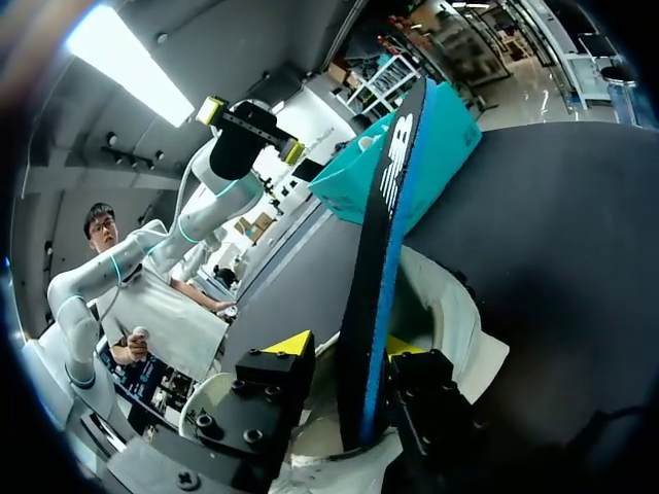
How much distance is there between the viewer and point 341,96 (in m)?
3.96

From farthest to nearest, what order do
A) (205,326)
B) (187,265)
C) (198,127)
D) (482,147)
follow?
(198,127) > (187,265) > (205,326) > (482,147)

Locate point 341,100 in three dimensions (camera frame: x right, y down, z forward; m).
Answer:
(-0.102, -3.441, 3.988)

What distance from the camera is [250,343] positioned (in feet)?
1.74

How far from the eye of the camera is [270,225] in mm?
4330

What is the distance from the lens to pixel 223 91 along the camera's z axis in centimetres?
273.4

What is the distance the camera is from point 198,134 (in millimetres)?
3223

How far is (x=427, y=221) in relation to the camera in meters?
0.31

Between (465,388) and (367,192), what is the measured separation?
0.26 m

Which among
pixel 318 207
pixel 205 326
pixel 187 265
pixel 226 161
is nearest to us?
pixel 226 161

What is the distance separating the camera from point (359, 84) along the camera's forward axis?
10.916ft

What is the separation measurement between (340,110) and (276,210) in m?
2.66

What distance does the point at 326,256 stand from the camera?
1.736 feet

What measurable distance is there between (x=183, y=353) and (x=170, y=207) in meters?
4.63

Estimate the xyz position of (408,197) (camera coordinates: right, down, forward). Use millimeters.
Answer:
(22, -20, 74)

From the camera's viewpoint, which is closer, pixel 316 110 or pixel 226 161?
pixel 226 161

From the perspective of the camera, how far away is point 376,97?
339.4 cm

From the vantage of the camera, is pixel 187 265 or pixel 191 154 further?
pixel 191 154

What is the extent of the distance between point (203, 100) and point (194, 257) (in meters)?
3.15

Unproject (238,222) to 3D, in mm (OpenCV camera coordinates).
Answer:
(-2234, -635, 4081)

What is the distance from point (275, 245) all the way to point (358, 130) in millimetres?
3787

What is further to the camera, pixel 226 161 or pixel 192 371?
pixel 192 371

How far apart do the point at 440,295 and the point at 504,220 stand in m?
0.17
